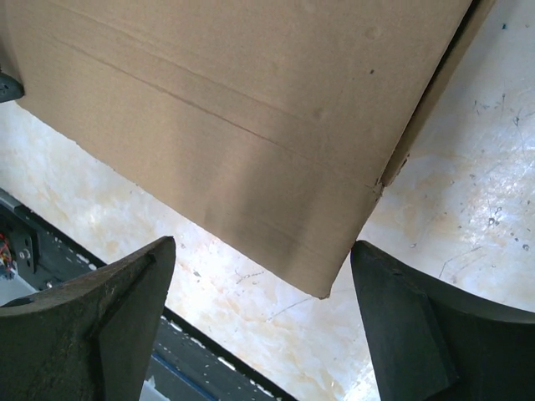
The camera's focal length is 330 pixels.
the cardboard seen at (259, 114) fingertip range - 58 mm
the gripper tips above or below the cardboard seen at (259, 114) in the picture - below
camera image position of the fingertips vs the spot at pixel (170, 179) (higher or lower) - lower
